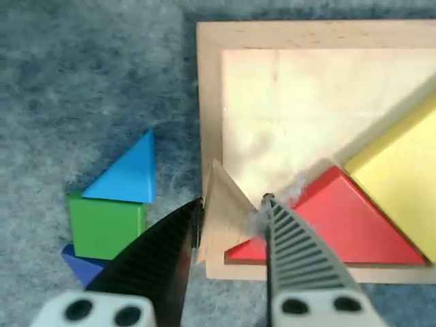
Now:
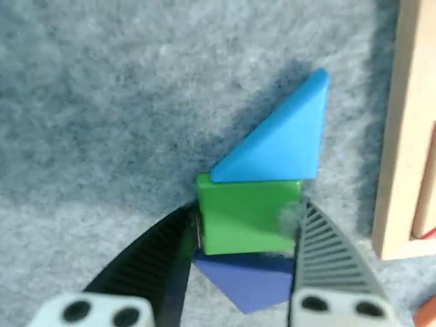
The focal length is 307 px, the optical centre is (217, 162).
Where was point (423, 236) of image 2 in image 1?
[236, 262]
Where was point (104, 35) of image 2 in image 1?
[19, 81]
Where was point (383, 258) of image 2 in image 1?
[207, 276]
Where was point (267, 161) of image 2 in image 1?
[116, 181]
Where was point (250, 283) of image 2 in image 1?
hidden
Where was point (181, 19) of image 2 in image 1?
[67, 81]
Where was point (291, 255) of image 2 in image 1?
hidden
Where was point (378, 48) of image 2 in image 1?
[192, 120]
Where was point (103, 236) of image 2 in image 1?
[2, 224]
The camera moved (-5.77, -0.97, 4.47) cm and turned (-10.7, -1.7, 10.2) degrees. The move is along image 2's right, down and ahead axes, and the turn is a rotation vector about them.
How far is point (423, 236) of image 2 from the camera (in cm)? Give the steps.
In image 1: (236, 262)
Lens distortion: small
Corrected for the turn = (236, 262) rotated by (10.7, 1.7, -10.2) degrees = (256, 197)
Shift in x = 256 − 423 = -167 px
Pixels from centre = 256 − 217 = 39 px
Depth = (focal length × move right − pixels from centre × move ahead) ÷ shift = (307 × (-5.77) − 39 × 4.47) ÷ (-167) = (-1771.39 − 174.33) ÷ (-167) = -1945.72 ÷ (-167) = 11.7 cm
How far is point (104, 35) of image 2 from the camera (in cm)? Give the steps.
In image 1: (19, 81)
Lens distortion: small
Corrected for the turn = (19, 81) rotated by (10.7, 1.7, -10.2) degrees = (4, 57)
Shift in x = 4 − 104 = -100 px
Pixels from centre = 4 − 217 = -213 px
Depth = (focal length × move right − pixels from centre × move ahead) ÷ shift = (307 × (-5.77) − (-213) × 4.47) ÷ (-100) = (-1771.39 − (-952.11)) ÷ (-100) = -819.28 ÷ (-100) = 8.2 cm
